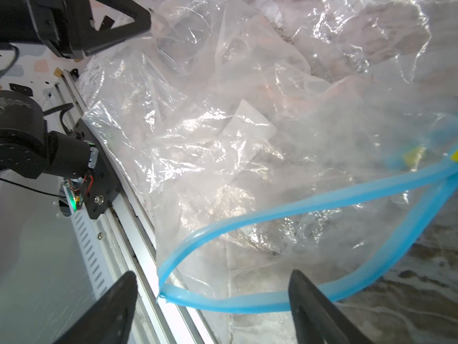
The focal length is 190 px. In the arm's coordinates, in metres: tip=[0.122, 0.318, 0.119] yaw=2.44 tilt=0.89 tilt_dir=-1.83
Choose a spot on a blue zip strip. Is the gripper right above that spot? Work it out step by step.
Blue zip strip: at (254, 302)
Spot straight below the gripper: (265, 260)
Gap right in the image ≈ -0.008 m
Gap up in the image ≈ -0.031 m
Image right, in the arm's axes = (cos(yaw), sin(yaw)) = (cos(2.44), sin(2.44)) = (-0.764, 0.645)
Image up, in the arm's axes = (-sin(yaw), cos(yaw)) = (-0.645, -0.764)
Move = gap right × image right + gap up × image up = -0.008 × (-0.764, 0.645) + (-0.031) × (-0.645, -0.764) = (0.026, 0.019) m
Goal = tip + move = (0.122, 0.318) + (0.026, 0.019) = (0.148, 0.337) m
Distance to move = √(0.026² + 0.019²) = 0.032 m
Lined up (within 0.02 m)? 0.032 ≥ 0.02, so no
